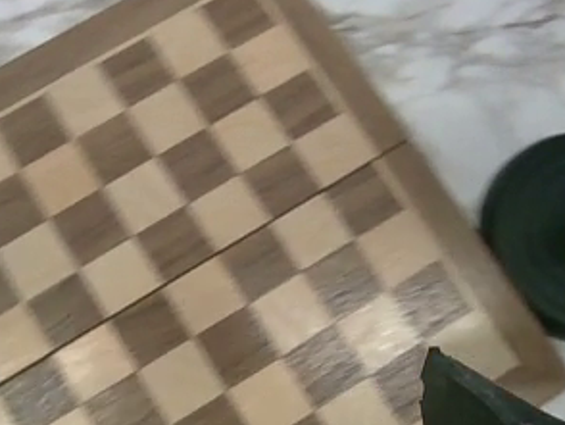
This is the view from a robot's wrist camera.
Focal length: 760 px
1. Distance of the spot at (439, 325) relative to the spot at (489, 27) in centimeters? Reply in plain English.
roughly 18.0 cm
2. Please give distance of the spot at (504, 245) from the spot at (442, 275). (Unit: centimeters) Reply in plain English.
Approximately 4.1 cm.
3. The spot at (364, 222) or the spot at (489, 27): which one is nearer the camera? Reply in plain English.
The spot at (364, 222) is nearer.
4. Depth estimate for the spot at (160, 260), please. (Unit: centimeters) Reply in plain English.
Its depth is about 36.4 cm.
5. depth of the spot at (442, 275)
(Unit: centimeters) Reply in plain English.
Approximately 37.3 cm.
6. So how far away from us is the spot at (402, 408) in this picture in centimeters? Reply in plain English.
35.3 cm, roughly.
